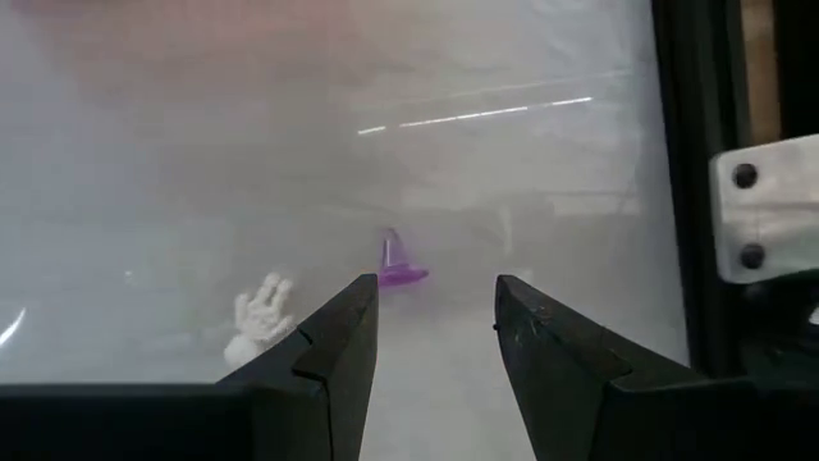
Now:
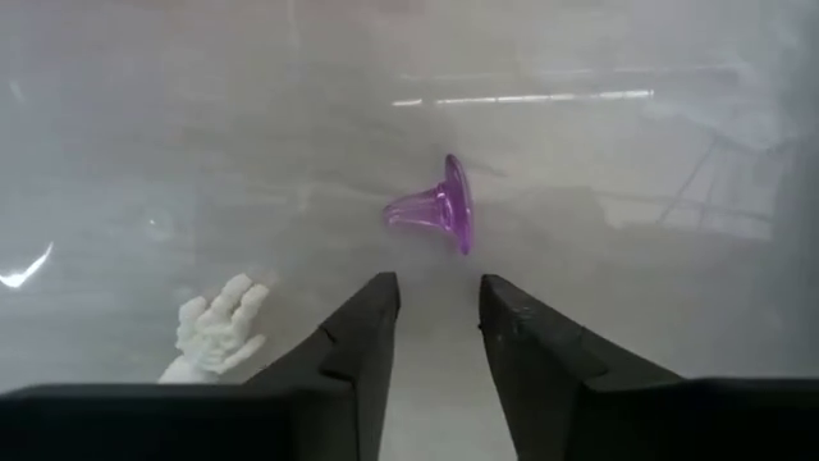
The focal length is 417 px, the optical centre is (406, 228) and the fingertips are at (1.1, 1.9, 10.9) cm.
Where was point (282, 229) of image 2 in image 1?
[298, 239]
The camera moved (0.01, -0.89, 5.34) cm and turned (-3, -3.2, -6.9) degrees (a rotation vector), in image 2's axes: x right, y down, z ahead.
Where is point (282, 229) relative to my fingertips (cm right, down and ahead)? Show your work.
In image 1: (298, 239)
Lens distortion: small
With the camera's turn undone = (298, 239) rotated by (3, 3.2, 6.9) degrees = (323, 206)
Disparity in x = 323 - 282 = 41 px
Pixels from centre = 323 - 406 = -83 px
Depth = (focal length * move right - pixels from centre * move ahead) / disparity = (417 * 0.01 - (-83) * 5.34) / 41 = (4.17 - (-443.22)) / 41 = 447.39 / 41 = 10.9 cm
Right of the camera = (x - centre x) * depth / focal length = (282 - 406) * 10.9 / 417 = -3.2 cm
Down from the camera = (y - centre y) * depth / focal length = (229 - 228) * 10.9 / 417 = 0.0 cm
Offset = (right, down, depth) - fingertips = (-3.2, 0.0, 10.9) - (1.1, 1.9, 10.9) = (-4.3, -1.9, 0.0) cm
Would closing now pinch that exact spot? maybe
